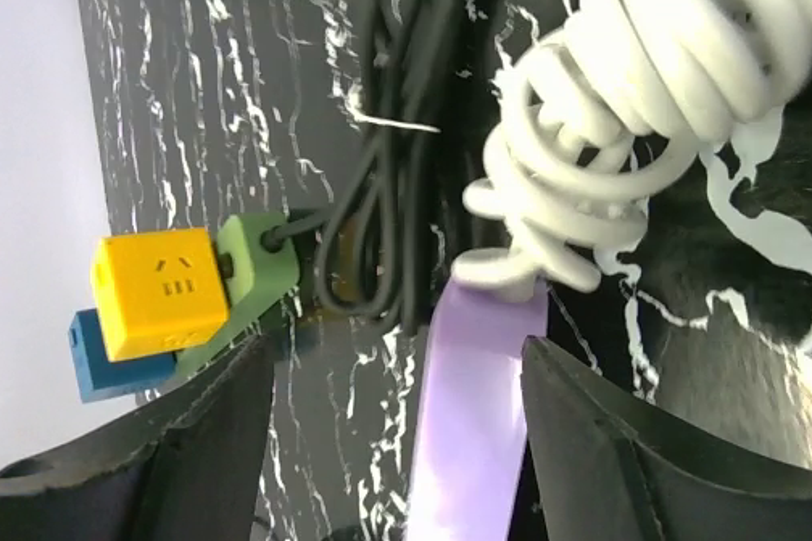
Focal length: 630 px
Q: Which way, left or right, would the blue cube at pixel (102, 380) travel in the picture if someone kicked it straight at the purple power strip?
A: Right.
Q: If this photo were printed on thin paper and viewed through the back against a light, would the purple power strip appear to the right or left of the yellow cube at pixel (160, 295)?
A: Left.
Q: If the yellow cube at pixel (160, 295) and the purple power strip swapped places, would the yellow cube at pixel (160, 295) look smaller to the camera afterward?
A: No.
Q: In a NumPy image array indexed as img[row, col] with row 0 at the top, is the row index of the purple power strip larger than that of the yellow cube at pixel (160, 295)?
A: Yes.
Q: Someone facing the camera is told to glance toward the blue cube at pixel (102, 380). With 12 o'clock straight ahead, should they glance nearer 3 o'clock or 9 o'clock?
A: 3 o'clock.
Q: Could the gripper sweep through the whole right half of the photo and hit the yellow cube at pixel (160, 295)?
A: No.
